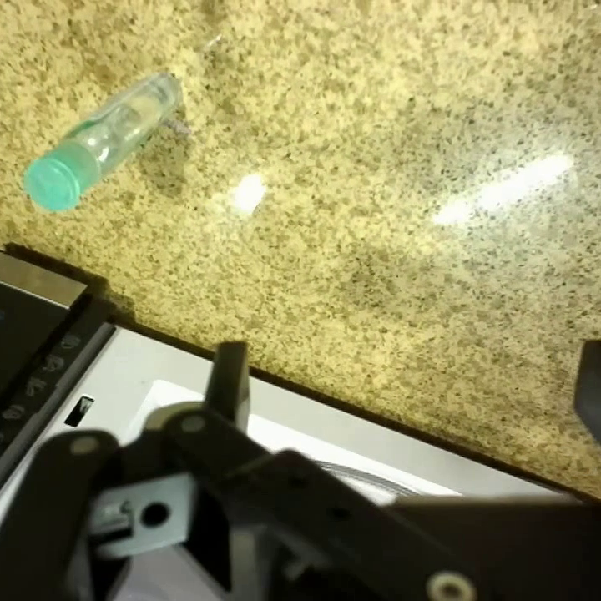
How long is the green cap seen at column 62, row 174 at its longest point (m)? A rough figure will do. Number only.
0.03
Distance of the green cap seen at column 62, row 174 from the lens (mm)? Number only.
256
